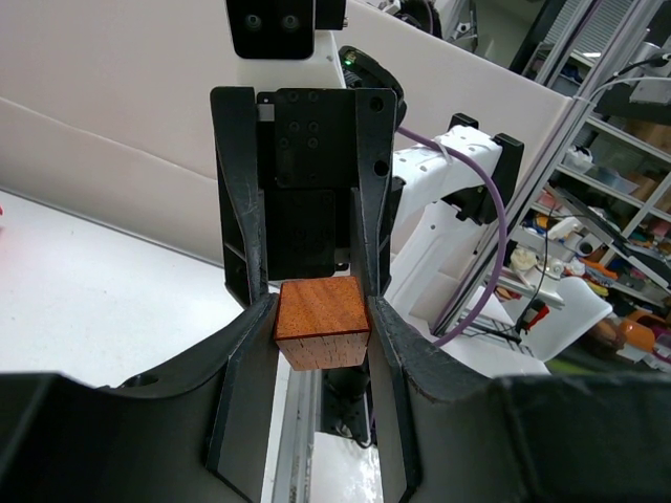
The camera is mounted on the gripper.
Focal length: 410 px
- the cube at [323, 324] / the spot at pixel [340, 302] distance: 1.2 centimeters.
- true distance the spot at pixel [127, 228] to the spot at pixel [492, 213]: 71.3 centimeters.
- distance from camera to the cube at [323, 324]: 12.6 centimeters.
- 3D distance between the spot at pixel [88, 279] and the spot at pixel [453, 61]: 69.2 centimeters.
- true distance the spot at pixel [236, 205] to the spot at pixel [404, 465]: 14.1 centimeters.
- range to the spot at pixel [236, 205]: 18.3 centimeters.
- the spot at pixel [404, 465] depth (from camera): 6.7 centimeters.
